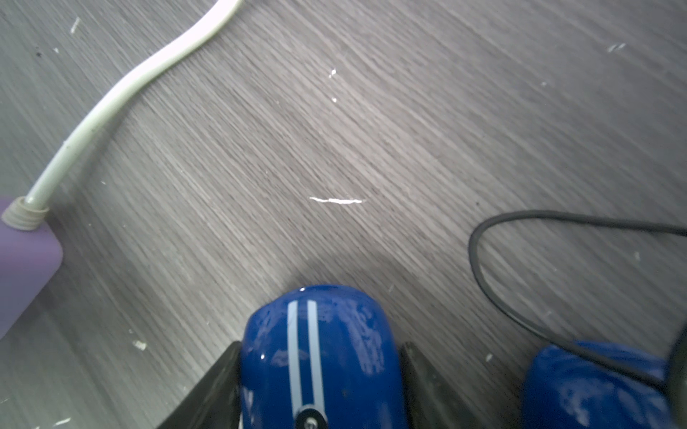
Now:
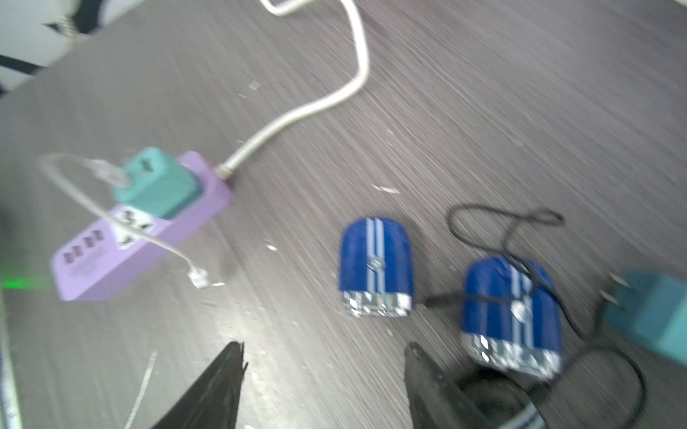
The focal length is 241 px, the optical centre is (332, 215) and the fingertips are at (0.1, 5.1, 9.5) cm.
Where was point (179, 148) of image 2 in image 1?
out of view
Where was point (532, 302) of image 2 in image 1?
out of view
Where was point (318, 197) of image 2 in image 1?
[211, 234]
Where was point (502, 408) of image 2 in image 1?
out of view
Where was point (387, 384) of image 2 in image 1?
out of view
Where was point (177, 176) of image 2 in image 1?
out of view
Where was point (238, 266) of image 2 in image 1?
[91, 384]
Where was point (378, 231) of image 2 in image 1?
[311, 340]
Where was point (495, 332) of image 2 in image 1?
out of view
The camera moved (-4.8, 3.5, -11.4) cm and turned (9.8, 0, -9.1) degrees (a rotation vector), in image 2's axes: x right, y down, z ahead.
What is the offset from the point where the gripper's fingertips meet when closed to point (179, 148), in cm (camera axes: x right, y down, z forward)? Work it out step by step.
Same point in image 1: out of view, so can't triangulate
Depth ≈ 26.6 cm
Right of the camera ≈ -16.8 cm
Down from the camera ≈ -7.0 cm
From the fingertips = (right, down, depth) - fingertips = (-16.8, -7.0, 26.6) - (0.1, 5.1, 9.5) = (-16.9, -12.1, 17.1) cm
Would closing now pinch that exact spot? no
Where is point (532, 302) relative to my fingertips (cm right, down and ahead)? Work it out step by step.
Same point in image 1: out of view, so can't triangulate
Depth ≈ 15.4 cm
Right of the camera ≈ 12.9 cm
Down from the camera ≈ 5.2 cm
From the fingertips = (right, down, depth) - fingertips = (12.9, 5.2, 15.4) - (0.1, 5.1, 9.5) = (12.8, 0.1, 5.9) cm
Would closing now pinch that exact spot? no
